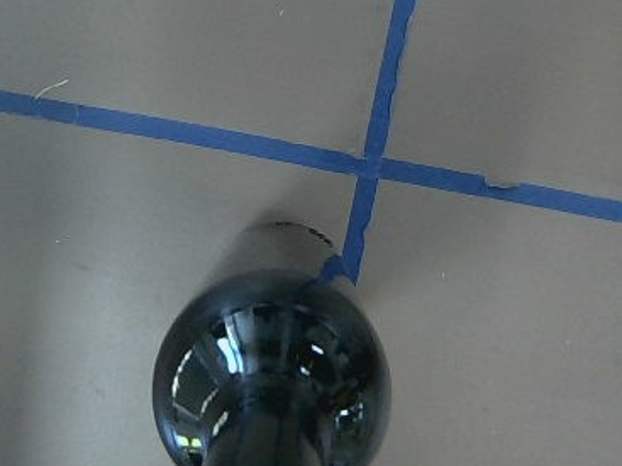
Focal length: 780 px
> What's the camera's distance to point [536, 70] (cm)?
36.8
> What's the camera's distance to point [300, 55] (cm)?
36.5
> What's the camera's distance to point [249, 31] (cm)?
36.3
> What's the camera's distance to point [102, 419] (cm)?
39.3
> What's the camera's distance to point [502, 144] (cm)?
37.4
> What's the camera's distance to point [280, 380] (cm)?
21.0
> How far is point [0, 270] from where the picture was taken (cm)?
38.0
